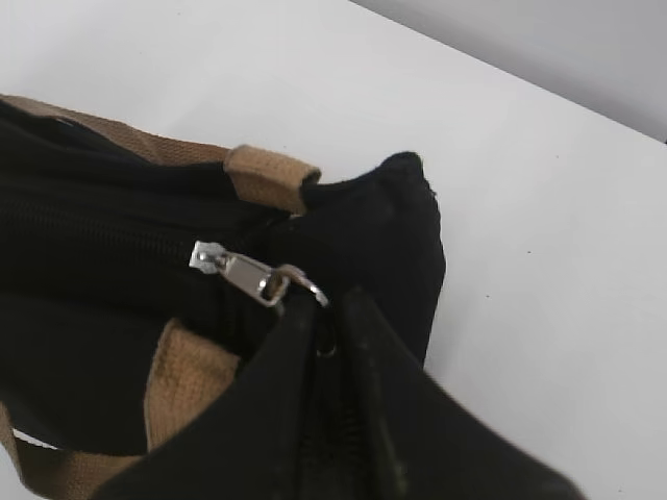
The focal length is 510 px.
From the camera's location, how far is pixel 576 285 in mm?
304

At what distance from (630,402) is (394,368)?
0.254 metres

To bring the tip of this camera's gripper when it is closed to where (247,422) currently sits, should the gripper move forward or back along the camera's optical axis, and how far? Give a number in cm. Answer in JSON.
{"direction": "back", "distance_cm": 5.0}

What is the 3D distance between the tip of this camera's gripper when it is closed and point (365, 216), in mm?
32

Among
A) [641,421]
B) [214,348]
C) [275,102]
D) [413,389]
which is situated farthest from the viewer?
[275,102]

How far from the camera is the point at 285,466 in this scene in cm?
6.0

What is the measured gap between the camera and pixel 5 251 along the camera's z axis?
0.452 ft

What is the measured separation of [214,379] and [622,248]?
0.273 meters

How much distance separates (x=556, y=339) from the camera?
294 mm

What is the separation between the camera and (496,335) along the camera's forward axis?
0.298m

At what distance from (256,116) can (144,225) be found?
247 mm

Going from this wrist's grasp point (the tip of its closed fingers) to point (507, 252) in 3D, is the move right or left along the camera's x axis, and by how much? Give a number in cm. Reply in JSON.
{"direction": "right", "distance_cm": 10.6}

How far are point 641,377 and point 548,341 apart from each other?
0.051 metres

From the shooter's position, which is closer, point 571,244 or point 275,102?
point 571,244

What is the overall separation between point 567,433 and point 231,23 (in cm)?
35.7

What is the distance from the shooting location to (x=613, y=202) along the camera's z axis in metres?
0.320

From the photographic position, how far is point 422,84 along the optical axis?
1.184 feet

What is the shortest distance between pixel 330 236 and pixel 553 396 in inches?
8.49

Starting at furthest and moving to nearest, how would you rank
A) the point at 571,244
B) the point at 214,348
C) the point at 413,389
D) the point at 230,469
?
the point at 571,244 > the point at 214,348 > the point at 413,389 > the point at 230,469

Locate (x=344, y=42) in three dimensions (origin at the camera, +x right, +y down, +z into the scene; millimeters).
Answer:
(6, -139, 378)

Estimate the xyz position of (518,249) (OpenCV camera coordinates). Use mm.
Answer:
(112, 11, 314)

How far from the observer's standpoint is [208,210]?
0.448 feet

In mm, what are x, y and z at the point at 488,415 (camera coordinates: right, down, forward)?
(84, 101, 283)

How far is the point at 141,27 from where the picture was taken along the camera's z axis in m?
0.400

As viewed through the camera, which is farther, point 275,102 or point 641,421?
point 275,102

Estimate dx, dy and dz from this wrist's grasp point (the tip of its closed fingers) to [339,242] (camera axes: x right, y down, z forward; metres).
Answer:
(0.002, -0.023, 0.009)

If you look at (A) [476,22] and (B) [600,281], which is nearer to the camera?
(B) [600,281]
